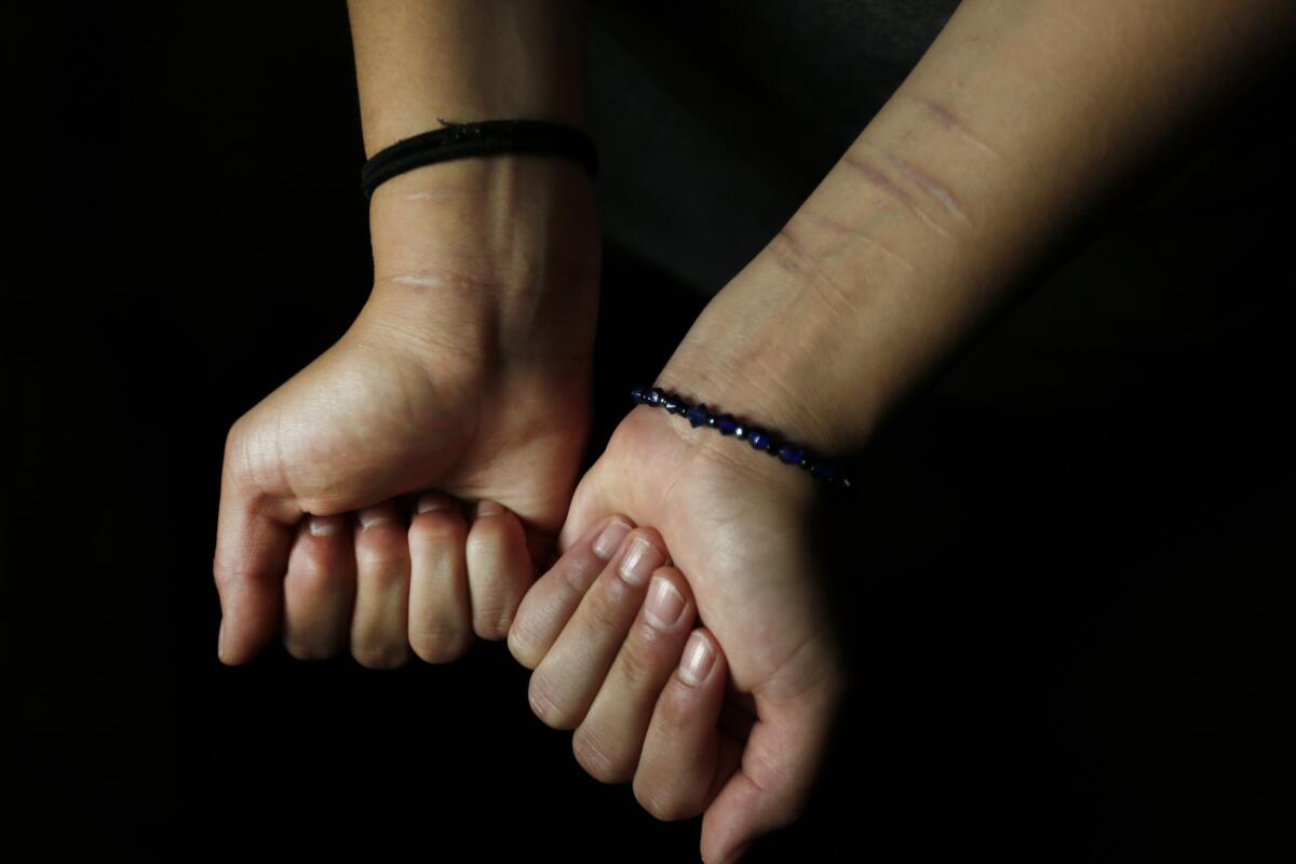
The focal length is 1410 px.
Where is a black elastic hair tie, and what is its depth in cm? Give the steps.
Location: (477, 145)
Edges: (361, 169), (585, 135)
Size in the image = √((585 − 361)² + (169 − 135)²) = 227 px
Actual size ≈ 5.6 cm
Depth = focal length × actual size / size in the image = 1410 × 5.6 / 227 = 34.8 cm
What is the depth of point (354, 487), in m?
0.338
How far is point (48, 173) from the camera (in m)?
0.376
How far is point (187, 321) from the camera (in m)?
0.400
